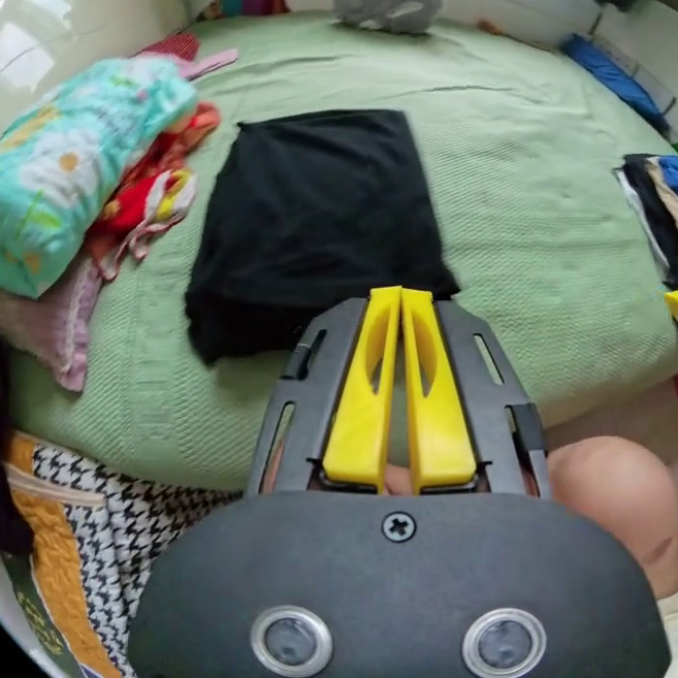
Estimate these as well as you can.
Query: need distance the spot at pixel <213, 152> to the spot at pixel <475, 107>
In mm, please.
Result: 644
Query: What's the range from the camera to the spot at pixel <593, 353>? In mm, please.
Result: 341
Query: Depth reading at the spot at pixel <616, 316>? In mm, please.
Result: 347
Query: I'd like to know the distance between the spot at pixel <508, 143> and the spot at pixel <235, 372>. In mm, please.
Result: 707
Query: Measure the straight-line distance from the spot at pixel <469, 251> to the spot at pixel <616, 316>. In mm, please.
Result: 305
Query: From where this photo was taken, how far away is the spot at pixel <469, 251>? In mm, please.
Result: 398
Query: the depth at the spot at pixel <508, 143>? In mm, please.
Result: 479
